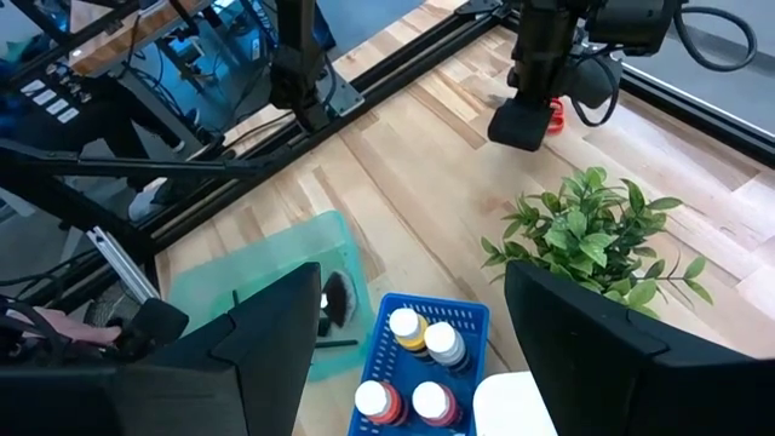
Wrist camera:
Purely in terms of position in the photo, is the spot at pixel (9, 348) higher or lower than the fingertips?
Lower.
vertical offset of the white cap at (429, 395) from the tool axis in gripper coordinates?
19.4 centimeters down.
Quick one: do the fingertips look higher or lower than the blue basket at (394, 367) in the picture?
Higher.
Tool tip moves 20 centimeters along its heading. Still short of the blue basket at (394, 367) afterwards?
Yes.
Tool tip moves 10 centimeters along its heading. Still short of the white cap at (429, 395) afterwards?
Yes.
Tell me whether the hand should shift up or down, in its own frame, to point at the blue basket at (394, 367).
Down.
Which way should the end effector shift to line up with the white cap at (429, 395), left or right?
Right.
